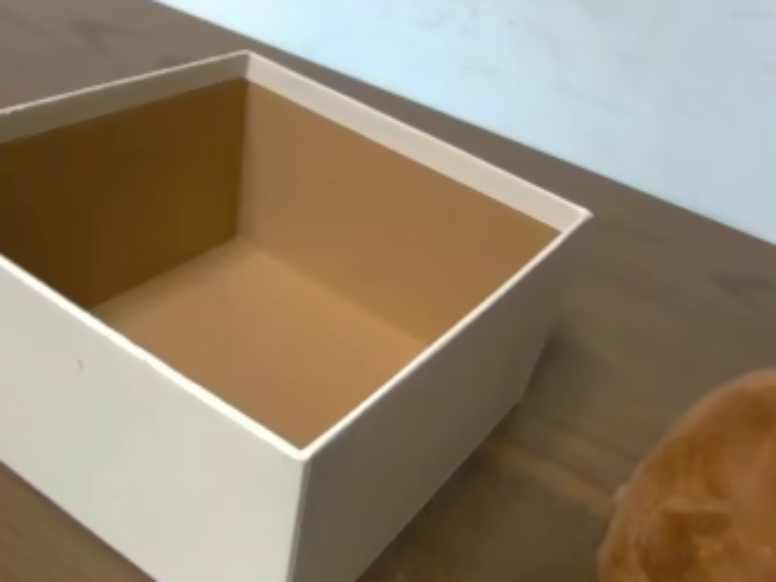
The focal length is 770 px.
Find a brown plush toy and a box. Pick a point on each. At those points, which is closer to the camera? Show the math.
Brown plush toy: pixel (732, 538), depth ≈ 25.6 cm
Box: pixel (223, 285), depth ≈ 38.9 cm
Compare the depths: 25.6 < 38.9
Closer: brown plush toy
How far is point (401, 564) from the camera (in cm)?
28.9
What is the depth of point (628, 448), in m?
0.365
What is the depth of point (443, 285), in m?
0.365
